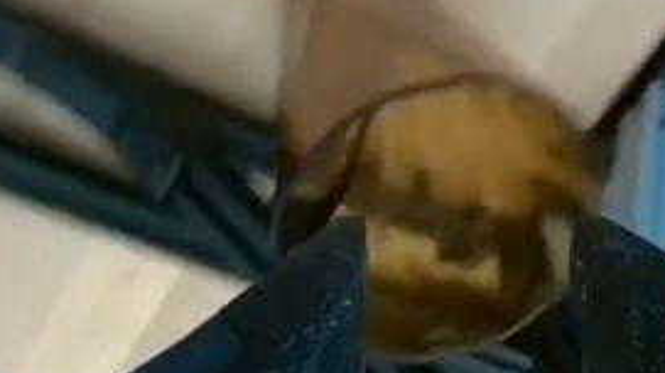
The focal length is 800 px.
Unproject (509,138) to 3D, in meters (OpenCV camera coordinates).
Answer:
(0.049, -0.013, 0.214)

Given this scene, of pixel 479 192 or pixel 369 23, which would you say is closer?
pixel 479 192

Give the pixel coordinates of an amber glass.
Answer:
(423, 158)

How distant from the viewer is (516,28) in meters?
0.362

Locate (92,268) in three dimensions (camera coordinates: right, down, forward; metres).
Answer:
(-0.113, 0.038, 0.392)

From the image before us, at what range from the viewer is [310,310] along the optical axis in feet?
0.255

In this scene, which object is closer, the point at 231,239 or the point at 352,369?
the point at 352,369

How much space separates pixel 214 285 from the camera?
0.409 metres

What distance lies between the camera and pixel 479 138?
8.41 inches

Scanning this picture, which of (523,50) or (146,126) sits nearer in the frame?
(146,126)

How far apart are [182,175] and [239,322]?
0.236 meters

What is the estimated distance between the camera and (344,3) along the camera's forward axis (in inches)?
11.64

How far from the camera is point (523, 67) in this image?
37.6 centimetres

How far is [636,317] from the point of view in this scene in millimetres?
82

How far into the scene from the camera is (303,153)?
0.212 metres

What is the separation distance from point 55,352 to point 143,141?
160mm

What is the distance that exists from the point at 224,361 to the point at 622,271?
0.045m

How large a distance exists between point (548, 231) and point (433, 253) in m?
0.034
